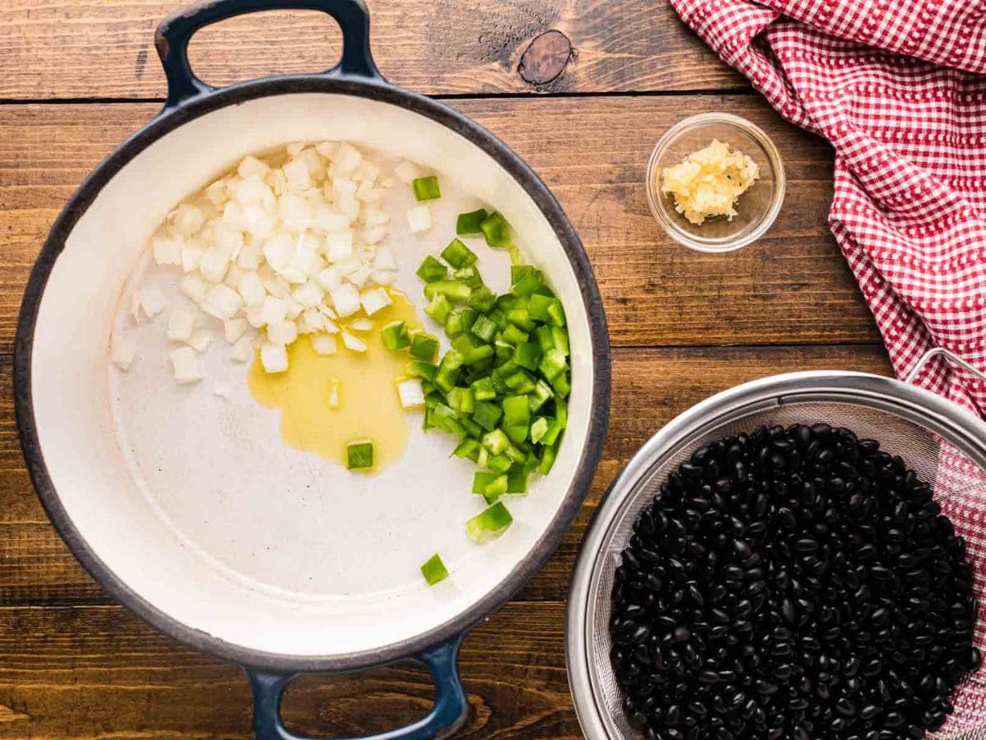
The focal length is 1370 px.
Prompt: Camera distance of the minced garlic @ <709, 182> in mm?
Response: about 659 mm

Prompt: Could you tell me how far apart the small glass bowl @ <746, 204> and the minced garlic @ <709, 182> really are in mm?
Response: about 22 mm

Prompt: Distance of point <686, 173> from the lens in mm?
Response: about 651 mm

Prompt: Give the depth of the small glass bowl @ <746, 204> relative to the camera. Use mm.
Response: about 664 mm

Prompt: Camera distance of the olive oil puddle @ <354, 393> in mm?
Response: about 655 mm

